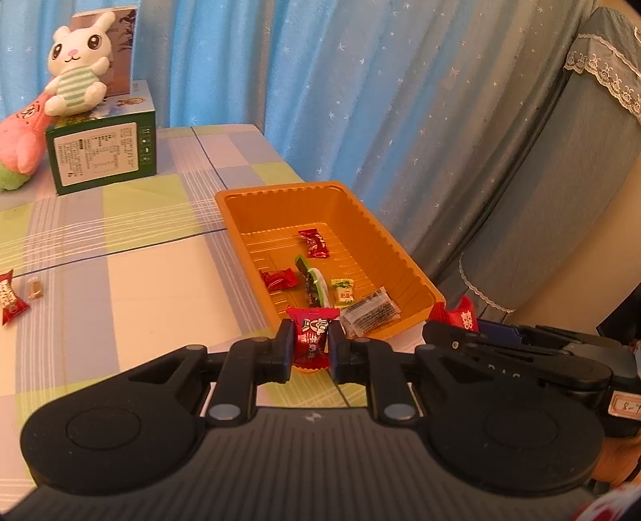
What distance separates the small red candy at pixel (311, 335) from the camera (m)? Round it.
0.14

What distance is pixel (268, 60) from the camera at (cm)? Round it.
62

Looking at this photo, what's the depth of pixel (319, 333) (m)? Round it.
0.14

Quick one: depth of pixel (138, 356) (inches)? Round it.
11

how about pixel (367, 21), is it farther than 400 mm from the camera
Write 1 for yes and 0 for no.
1

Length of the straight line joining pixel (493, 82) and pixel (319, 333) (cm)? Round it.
103

